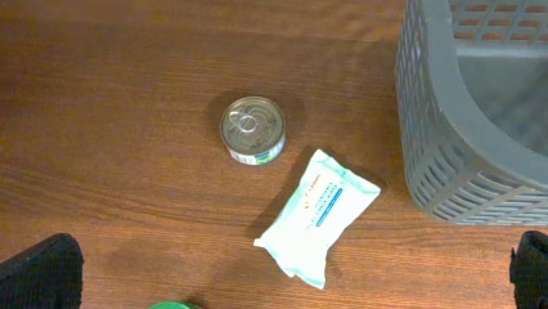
Does the small tin can at (x=252, y=122) span less than 5 inches in width? True or false?
True
Compared to the small tin can at (x=252, y=122), is the mint wipes pack at (x=332, y=197) down or up on screen?
Down
